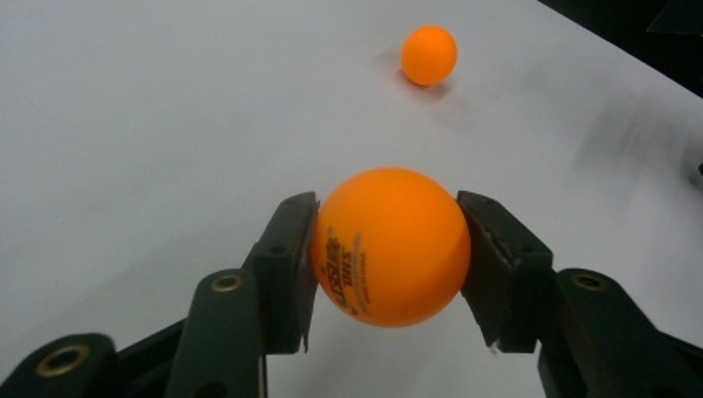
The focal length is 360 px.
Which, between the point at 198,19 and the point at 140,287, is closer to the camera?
the point at 140,287

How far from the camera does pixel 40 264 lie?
0.464ft

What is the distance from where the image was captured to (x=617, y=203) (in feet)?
0.826

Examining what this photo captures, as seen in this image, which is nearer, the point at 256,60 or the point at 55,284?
the point at 55,284

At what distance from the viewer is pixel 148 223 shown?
16.1cm

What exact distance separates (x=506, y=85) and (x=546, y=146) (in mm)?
68

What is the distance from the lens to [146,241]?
0.513ft

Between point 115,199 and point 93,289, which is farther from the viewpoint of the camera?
point 115,199

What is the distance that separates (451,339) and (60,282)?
166 millimetres

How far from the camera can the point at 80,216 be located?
15.6cm

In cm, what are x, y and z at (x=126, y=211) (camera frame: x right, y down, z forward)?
(-10.1, 0.6, 16.2)

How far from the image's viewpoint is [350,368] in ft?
0.487

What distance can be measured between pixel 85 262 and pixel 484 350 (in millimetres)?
179

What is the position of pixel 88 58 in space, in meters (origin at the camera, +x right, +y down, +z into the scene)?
(-0.152, -0.081, 0.207)

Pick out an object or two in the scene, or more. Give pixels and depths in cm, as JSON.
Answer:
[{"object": "orange ping-pong ball", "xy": [388, 246], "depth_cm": 6.6}]

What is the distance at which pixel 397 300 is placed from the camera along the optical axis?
0.226ft

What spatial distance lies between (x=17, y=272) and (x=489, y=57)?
0.349m

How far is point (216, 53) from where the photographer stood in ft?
0.774
